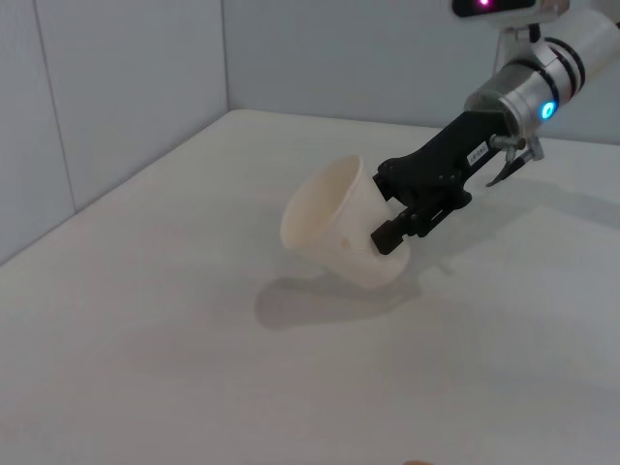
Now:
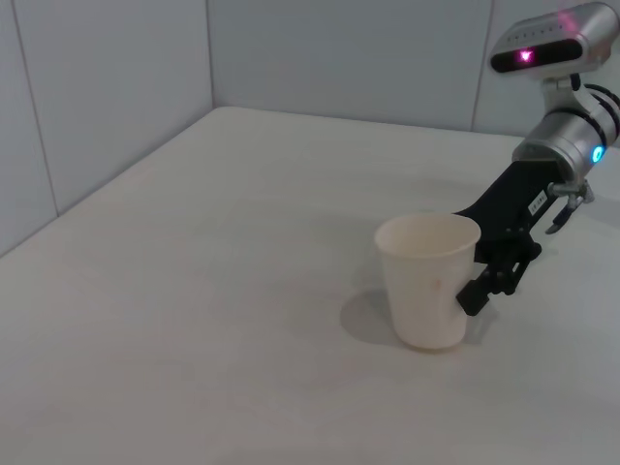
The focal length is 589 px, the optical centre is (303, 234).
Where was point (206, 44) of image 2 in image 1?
[220, 48]
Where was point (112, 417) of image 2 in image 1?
[125, 399]
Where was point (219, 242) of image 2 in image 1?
[230, 237]
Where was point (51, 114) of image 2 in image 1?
[70, 114]
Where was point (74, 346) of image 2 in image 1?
[89, 333]
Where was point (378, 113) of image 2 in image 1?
[389, 115]
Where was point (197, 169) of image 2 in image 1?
[210, 168]
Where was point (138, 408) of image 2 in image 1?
[149, 391]
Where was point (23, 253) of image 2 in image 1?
[42, 247]
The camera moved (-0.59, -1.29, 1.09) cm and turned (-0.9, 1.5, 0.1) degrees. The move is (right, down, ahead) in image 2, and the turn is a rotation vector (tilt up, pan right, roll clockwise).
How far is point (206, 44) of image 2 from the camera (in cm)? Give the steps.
Same point in image 1: (220, 48)
Lens distortion: small
Without the rotation = (220, 48) rotated by (0.9, -1.5, -0.1) degrees = (203, 37)
Disparity in y = 37 - 44 = -7 px, too small to triangulate
Depth by eye ~ 87.0 cm
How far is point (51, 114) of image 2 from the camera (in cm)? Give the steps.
Same point in image 1: (70, 114)
Lens distortion: small
Without the rotation = (70, 114) rotated by (0.9, -1.5, -0.1) degrees = (51, 103)
Disparity in y = 103 - 114 = -11 px
Pixels from centre = 103 - 234 = -131 px
Depth = (focal length * move down - pixels from centre * move ahead) / disparity = (589 * (-1.29) - (-131) * 1.09) / (-11) = (-759.81 - (-142.79)) / (-11) = -617.02 / (-11) = 56.1 cm
